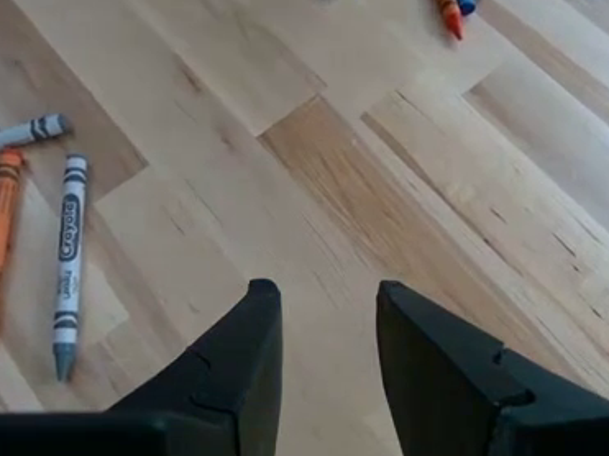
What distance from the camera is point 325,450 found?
0.196 meters

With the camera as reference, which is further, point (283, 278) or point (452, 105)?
point (452, 105)

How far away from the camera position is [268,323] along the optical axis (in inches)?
3.21

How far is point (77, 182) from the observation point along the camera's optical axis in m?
0.217

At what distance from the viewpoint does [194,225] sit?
22.2 cm

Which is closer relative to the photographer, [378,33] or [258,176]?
[258,176]

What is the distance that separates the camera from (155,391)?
61mm

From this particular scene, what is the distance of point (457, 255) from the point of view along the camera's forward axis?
226mm

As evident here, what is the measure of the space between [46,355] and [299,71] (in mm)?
165

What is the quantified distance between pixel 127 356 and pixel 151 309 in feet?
0.066

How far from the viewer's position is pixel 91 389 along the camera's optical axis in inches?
7.75

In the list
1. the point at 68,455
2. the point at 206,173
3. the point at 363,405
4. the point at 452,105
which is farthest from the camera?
the point at 452,105

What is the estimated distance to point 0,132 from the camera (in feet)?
0.730

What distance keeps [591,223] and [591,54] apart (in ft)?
0.306

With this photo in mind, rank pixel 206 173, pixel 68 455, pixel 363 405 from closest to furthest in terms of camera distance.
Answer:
1. pixel 68 455
2. pixel 363 405
3. pixel 206 173

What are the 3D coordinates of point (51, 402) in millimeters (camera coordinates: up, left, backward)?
(-65, 94, -194)

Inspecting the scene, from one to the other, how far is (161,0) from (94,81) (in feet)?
0.184

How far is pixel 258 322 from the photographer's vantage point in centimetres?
8.2

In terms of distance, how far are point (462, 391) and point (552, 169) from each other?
8.05 inches

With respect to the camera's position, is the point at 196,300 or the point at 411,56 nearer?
the point at 196,300

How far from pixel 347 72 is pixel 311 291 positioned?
0.109 meters

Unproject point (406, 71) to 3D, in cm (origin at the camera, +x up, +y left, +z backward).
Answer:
(7.6, -4.9, -25.7)

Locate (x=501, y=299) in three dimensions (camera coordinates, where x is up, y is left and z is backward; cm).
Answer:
(-2.9, -8.1, -22.1)
